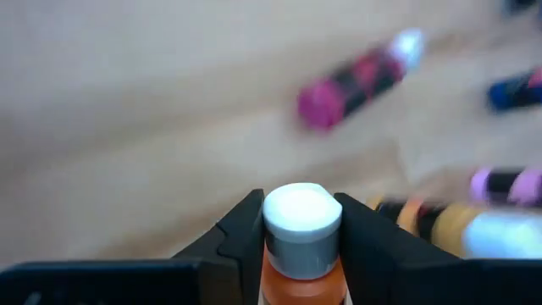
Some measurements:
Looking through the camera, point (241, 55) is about 18.1 cm away.
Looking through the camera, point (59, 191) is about 14.4 cm away.
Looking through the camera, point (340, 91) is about 16.6 cm away.
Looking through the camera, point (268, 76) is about 18.7 cm away.
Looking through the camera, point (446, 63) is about 24.5 cm away.
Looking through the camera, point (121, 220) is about 15.3 cm away.
